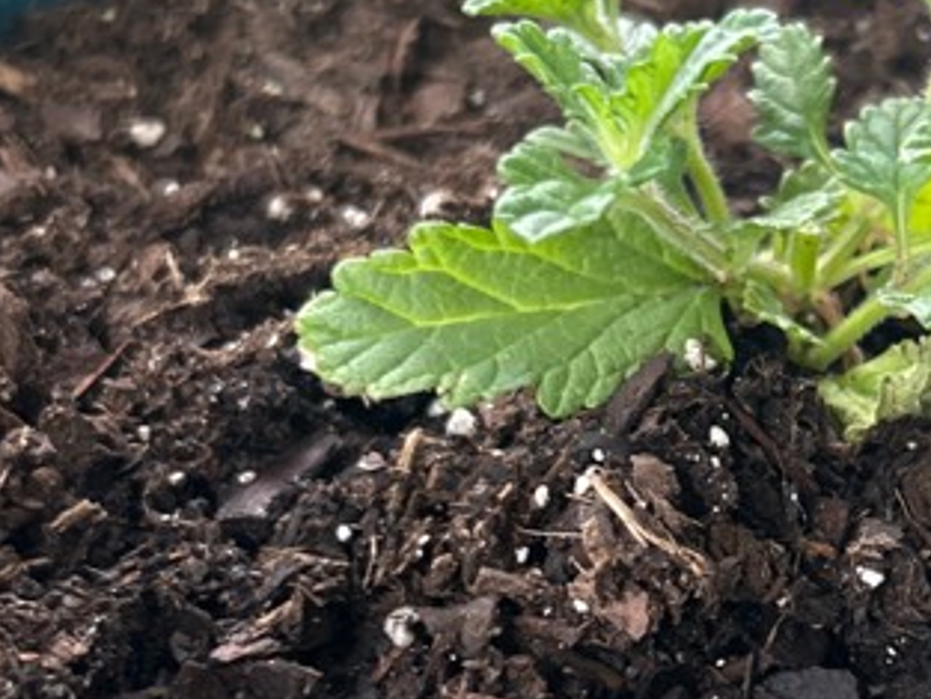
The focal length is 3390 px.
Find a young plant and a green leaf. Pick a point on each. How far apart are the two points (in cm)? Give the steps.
Young plant: pixel (825, 212), depth ≈ 41.9 cm
Green leaf: pixel (510, 313), depth ≈ 41.8 cm
Difference across the image ≈ 4.1 cm
Depth difference = 41.9 − 41.8 = 0.1 cm
Distance = √(difference across the image² + depth difference²) = √(4.1² + 0.1²) = 4.1 cm
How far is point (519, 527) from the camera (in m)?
0.425
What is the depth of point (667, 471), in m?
0.426
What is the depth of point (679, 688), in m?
0.419
